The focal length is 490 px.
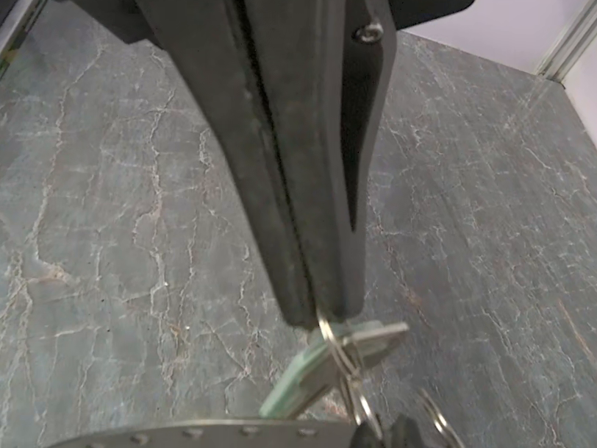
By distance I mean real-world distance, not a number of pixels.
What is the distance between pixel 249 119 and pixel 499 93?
27.03 inches

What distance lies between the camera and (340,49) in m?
0.082

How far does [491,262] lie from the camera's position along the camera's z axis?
0.474 m

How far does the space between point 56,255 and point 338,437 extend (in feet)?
0.976

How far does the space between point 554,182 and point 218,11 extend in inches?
24.04

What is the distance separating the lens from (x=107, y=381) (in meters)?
0.327

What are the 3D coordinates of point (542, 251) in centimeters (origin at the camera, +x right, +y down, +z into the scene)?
(26.5, 2.8, 50.3)

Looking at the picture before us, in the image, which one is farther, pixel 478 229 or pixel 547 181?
pixel 547 181

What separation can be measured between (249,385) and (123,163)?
193 millimetres

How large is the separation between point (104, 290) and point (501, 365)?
31.0 cm

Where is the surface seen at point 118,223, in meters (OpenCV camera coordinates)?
(-0.126, -0.003, 0.387)

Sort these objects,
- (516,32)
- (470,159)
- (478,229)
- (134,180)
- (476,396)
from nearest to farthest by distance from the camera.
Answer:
(476,396), (134,180), (478,229), (470,159), (516,32)

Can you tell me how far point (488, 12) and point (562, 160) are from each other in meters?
0.260

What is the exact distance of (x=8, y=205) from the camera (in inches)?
14.70

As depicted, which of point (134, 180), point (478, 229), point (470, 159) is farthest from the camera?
point (470, 159)

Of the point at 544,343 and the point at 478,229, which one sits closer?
the point at 544,343

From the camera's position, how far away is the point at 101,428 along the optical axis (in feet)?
1.023

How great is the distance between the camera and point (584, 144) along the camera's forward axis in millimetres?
664

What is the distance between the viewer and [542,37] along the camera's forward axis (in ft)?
2.460

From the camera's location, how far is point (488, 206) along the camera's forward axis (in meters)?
0.523

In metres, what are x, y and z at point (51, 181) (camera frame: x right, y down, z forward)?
(-0.174, -0.032, 0.392)

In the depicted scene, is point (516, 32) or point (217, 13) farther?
point (516, 32)

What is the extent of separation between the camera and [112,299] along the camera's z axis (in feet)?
1.164
